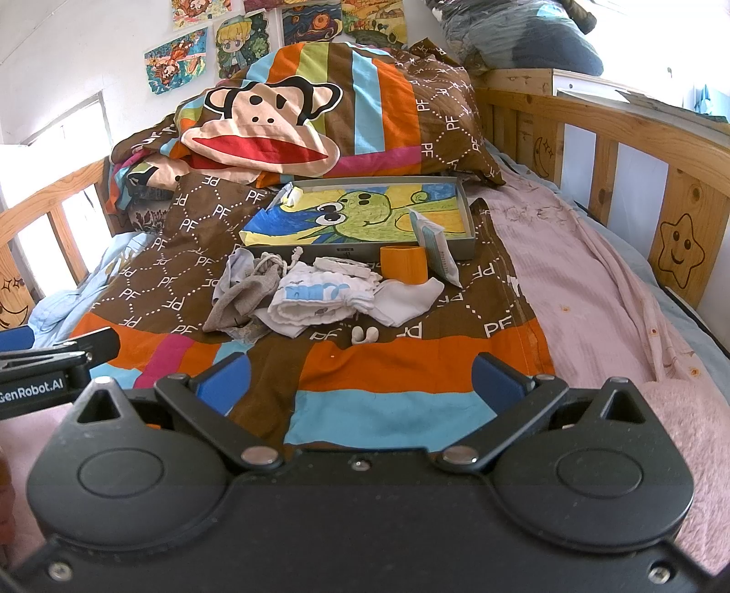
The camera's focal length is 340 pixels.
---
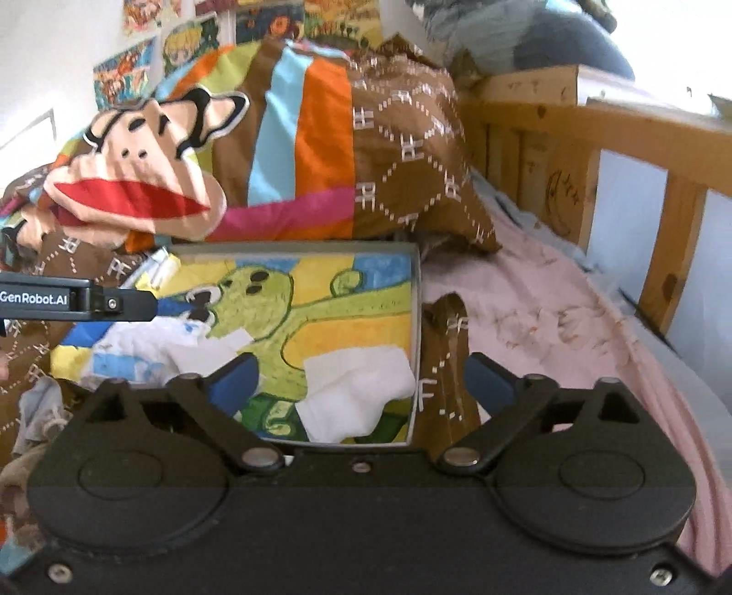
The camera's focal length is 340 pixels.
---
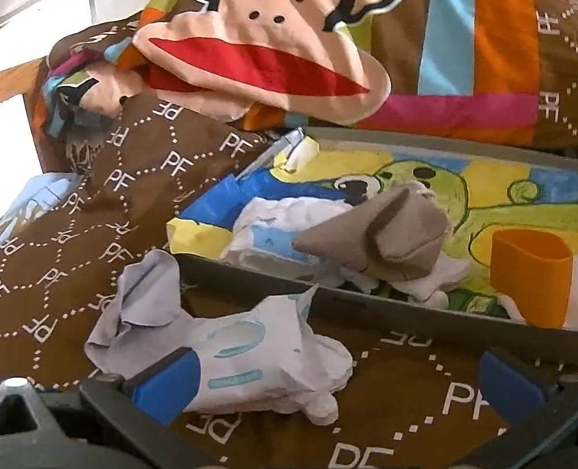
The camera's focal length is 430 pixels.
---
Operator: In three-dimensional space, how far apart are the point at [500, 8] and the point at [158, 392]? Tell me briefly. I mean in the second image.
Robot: Close to 1116 mm.
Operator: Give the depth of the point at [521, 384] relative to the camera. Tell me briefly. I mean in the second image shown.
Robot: Somewhere near 90 mm.
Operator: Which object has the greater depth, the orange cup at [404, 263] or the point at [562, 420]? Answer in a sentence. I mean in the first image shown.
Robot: My answer is the orange cup at [404, 263].
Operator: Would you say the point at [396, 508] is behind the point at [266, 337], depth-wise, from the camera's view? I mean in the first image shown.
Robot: no
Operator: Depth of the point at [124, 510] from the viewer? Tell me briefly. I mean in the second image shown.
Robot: Looks like 35 mm.
